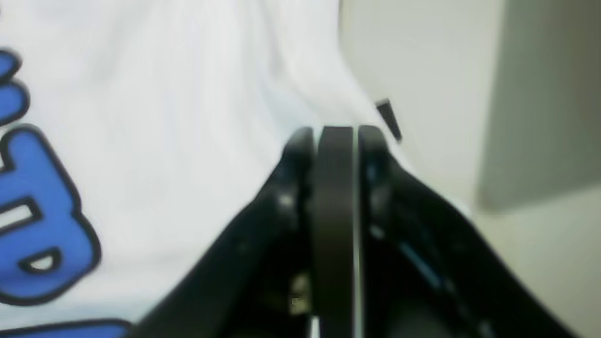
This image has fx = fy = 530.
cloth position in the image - (52, 37)
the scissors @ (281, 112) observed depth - not found
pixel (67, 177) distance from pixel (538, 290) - 20.2 cm
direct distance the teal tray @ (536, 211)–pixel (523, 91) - not found
